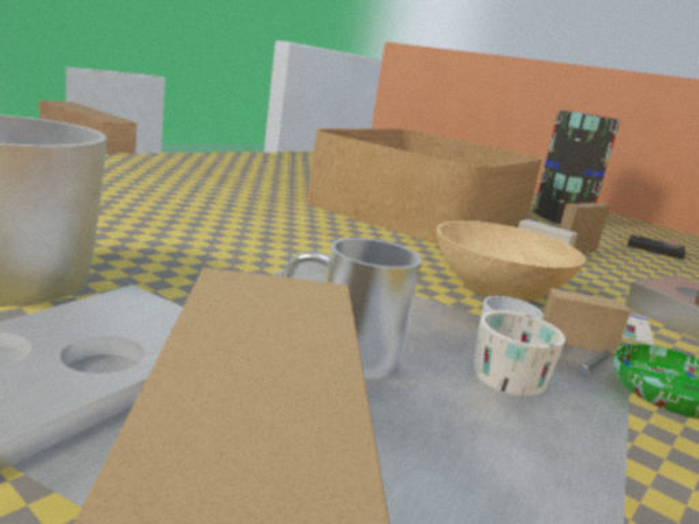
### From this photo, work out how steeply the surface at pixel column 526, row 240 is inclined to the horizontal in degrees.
68 degrees

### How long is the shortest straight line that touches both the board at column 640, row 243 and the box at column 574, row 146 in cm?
8.1cm

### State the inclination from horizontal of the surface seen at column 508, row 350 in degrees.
87 degrees

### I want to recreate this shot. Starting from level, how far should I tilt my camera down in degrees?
18 degrees

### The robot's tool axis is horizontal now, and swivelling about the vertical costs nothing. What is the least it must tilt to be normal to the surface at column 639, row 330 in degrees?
90 degrees

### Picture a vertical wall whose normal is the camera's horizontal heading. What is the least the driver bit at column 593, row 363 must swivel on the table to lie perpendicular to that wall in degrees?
40 degrees

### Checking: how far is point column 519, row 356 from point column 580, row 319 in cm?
14.1cm

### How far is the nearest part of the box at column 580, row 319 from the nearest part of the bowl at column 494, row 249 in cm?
2.7cm

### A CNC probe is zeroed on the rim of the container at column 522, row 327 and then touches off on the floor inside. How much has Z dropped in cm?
3.7cm

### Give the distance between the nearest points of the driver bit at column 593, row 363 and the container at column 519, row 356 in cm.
4.2cm

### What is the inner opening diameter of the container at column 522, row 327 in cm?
5.9cm

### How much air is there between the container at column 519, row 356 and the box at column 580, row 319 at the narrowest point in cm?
6.6cm

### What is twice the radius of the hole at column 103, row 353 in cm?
5.1cm

